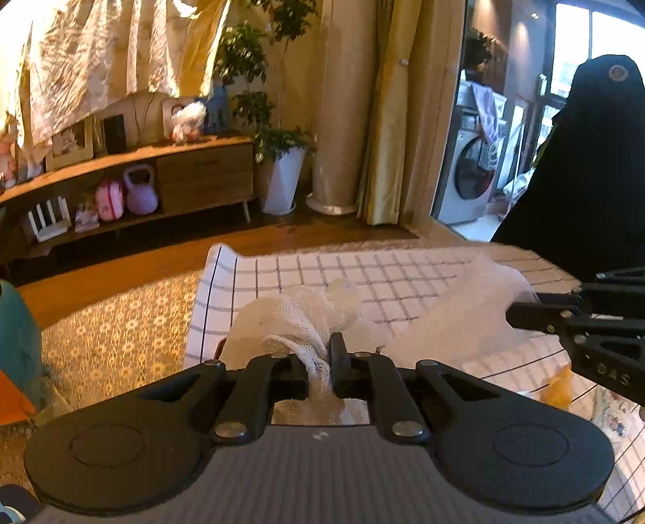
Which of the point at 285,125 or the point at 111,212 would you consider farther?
the point at 285,125

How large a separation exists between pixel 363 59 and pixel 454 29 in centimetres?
54.4

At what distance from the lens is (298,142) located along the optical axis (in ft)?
5.15

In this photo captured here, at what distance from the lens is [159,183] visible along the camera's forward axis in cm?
130.1

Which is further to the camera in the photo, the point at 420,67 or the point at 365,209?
the point at 365,209

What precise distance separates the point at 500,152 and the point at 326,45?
1.49 m

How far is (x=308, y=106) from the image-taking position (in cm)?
160.9

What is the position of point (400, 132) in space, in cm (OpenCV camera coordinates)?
(43.7, -73.7, 147.3)

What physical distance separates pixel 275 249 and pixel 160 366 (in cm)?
118.3

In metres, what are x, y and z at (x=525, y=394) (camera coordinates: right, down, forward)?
(0.290, 0.177, 0.324)

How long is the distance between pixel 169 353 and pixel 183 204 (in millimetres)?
1251

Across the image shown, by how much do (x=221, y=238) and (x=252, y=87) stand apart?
868 millimetres

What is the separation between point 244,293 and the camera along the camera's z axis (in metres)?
0.48

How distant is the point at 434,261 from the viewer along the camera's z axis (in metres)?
0.59

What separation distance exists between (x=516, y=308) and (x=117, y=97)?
1748mm

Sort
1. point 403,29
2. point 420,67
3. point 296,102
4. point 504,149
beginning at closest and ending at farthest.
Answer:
point 403,29
point 420,67
point 296,102
point 504,149

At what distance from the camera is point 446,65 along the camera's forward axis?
1.22 metres

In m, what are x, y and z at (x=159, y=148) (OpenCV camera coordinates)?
(-0.828, -0.616, 1.310)

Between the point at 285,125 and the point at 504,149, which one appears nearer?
the point at 285,125

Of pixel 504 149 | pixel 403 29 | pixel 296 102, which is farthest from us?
pixel 504 149

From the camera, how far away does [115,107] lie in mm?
1189

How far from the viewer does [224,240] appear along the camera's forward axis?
153.3cm

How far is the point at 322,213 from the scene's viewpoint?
6.102ft
